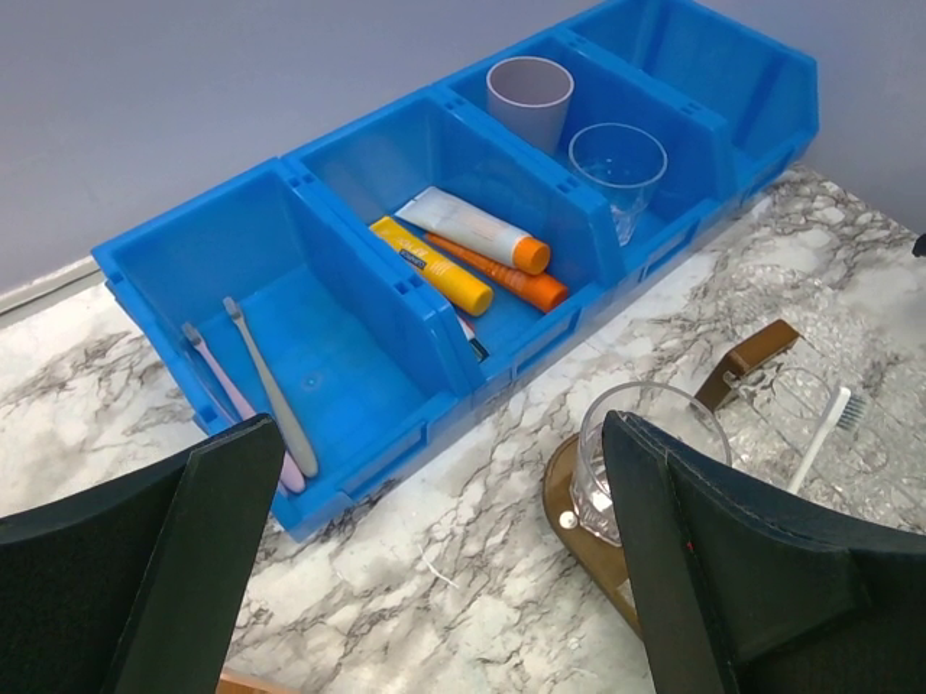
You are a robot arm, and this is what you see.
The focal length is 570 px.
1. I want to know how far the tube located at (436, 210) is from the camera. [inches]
Roughly 21.1 inches from the viewpoint.
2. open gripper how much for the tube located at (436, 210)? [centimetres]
About 3.4 centimetres.
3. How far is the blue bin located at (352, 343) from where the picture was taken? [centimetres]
It's about 47.8 centimetres away.
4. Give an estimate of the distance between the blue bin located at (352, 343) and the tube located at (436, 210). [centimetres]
~15.4 centimetres
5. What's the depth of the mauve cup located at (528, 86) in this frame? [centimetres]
Its depth is about 53.9 centimetres.
